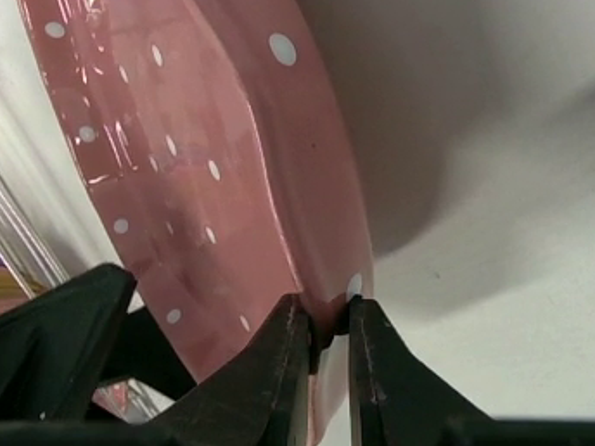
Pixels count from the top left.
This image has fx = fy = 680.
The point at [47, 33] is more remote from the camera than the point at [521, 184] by 7.0 centimeters.
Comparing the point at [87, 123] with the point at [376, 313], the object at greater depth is the point at [87, 123].
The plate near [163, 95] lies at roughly 23.1 centimeters from the camera.
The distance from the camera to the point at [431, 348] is 24.1 centimeters.
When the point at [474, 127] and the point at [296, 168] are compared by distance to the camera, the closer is the point at [296, 168].
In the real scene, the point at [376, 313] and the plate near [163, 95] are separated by 13.4 centimeters, point to point.
